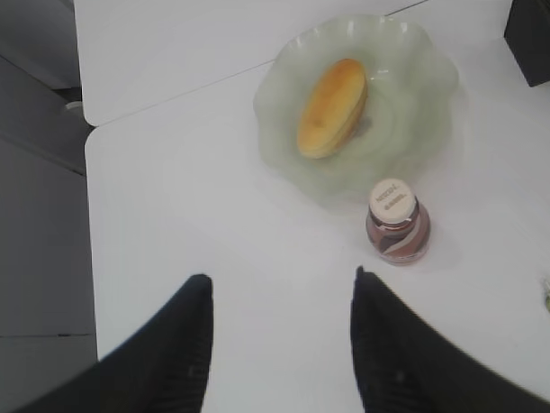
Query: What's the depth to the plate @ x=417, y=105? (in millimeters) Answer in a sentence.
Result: The depth of the plate @ x=417, y=105 is 493 mm.
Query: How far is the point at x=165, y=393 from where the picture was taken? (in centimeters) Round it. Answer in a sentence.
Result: From the viewpoint of this photo, the point at x=165, y=393 is 8 cm away.
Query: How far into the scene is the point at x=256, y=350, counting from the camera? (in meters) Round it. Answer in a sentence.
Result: From the viewpoint of this photo, the point at x=256, y=350 is 0.49 m away.
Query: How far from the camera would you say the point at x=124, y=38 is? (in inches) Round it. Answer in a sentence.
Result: In camera coordinates, the point at x=124, y=38 has a depth of 26 in.
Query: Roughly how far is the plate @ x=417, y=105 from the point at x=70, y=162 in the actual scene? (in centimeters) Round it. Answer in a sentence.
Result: The point at x=70, y=162 lies at a distance from the plate @ x=417, y=105 of about 100 cm.
